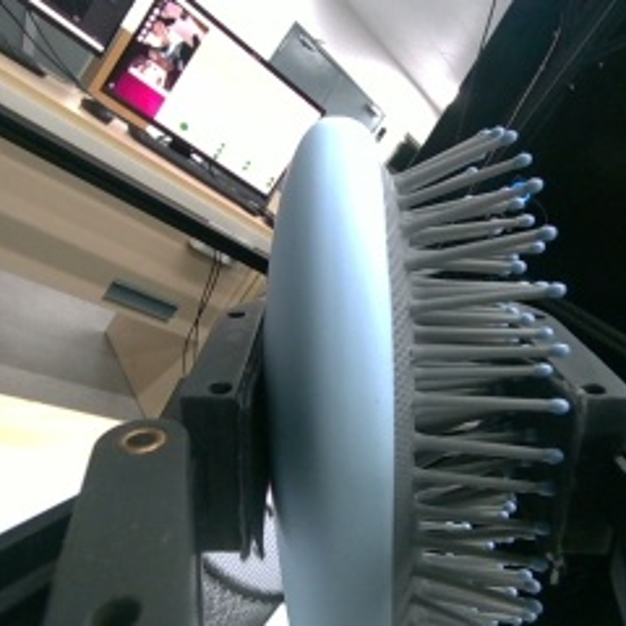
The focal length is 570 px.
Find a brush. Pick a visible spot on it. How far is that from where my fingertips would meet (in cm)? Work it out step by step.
Where the fingertips would meet: pixel (372, 350), depth ≈ 11.4 cm
Brush: pixel (410, 345), depth ≈ 8.7 cm
Forward = object depth - fingertip depth = 8.7 - 11.4 = -2.7 cm
Right of the fingertips ≈ 0.4 cm
Down from the fingertips ≈ -0.2 cm
Straight-line distance = √(forward² + right² + down²) = √((-2.7)² + 0.4² + (-0.2)²) = 2.7 cm
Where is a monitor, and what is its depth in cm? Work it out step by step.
Position in the image: (183, 82)
Edge pixels: (177, 143), (239, 43)
Size in the image = √((239 - 177)² + (143 - 43)²) = 118 px
Actual size ≈ 34.8 cm
Depth = focal length × actual size / size in the image = 570 × 34.8 / 118 = 168.1 cm
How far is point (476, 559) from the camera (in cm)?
8.2
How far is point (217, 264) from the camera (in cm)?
163.5
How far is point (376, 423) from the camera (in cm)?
7.4
